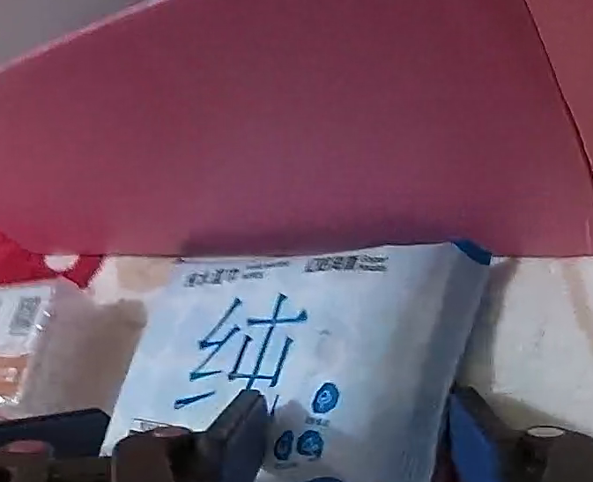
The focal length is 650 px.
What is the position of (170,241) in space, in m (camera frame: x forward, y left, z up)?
(0.242, 0.047, 0.000)

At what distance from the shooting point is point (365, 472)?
0.140 meters

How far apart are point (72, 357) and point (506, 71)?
0.644 feet

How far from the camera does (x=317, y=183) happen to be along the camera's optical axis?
16.9 centimetres

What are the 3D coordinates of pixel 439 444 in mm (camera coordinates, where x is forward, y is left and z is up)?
(150, -34, -49)

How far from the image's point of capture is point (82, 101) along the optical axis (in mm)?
164

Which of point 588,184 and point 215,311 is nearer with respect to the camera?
point 588,184

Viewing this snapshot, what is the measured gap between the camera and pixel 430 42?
0.365ft

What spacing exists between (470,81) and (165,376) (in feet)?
0.433

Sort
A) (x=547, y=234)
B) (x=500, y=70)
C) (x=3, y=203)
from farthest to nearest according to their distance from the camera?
1. (x=3, y=203)
2. (x=547, y=234)
3. (x=500, y=70)

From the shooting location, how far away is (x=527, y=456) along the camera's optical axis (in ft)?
0.312

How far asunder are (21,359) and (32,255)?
10.3 cm

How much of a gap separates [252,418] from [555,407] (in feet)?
0.231

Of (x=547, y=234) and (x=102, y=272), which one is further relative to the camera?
(x=102, y=272)

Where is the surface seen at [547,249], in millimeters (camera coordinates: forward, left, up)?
(162, -65, -2)

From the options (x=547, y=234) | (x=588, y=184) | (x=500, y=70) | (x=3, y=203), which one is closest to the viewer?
(x=500, y=70)

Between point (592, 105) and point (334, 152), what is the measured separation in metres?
0.062

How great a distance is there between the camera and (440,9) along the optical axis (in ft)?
0.339

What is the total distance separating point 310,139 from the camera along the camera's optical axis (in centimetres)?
15.1

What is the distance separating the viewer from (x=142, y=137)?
17.4cm

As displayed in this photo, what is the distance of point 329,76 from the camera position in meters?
0.128

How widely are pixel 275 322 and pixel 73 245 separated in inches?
5.58

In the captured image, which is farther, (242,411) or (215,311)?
(215,311)
